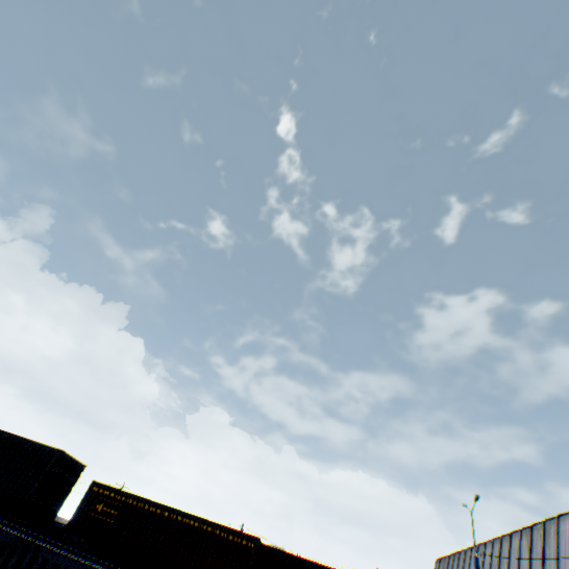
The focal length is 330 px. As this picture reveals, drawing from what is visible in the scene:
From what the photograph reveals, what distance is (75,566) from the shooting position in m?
6.87

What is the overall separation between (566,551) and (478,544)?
12.4 m

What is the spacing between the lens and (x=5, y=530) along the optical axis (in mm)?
7332

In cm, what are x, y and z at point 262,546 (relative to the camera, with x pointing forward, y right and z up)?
(2116, -164, -1751)

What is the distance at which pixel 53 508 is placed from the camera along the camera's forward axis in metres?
15.8

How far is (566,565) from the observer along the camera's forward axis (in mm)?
17115

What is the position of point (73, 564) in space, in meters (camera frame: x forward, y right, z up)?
(6.89, -4.76, -6.30)

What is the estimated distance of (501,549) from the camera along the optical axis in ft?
77.4

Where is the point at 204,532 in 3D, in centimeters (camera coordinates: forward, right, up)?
(1978, -511, -1558)

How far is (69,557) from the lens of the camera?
698 centimetres

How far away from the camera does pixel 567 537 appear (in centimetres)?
1784

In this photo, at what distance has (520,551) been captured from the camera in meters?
21.4

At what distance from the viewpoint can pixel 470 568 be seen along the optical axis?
27.1 metres
